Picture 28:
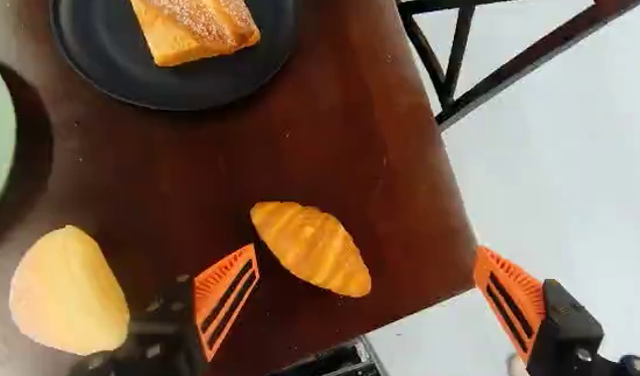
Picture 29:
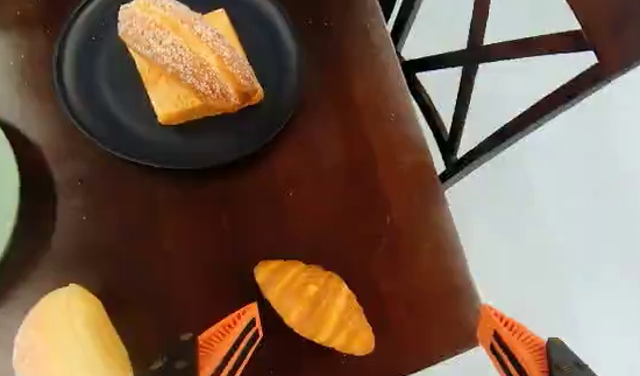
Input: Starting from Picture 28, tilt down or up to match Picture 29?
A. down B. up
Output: B
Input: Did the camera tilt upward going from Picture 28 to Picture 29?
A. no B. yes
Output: B
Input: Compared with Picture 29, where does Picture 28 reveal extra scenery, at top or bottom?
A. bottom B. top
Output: A
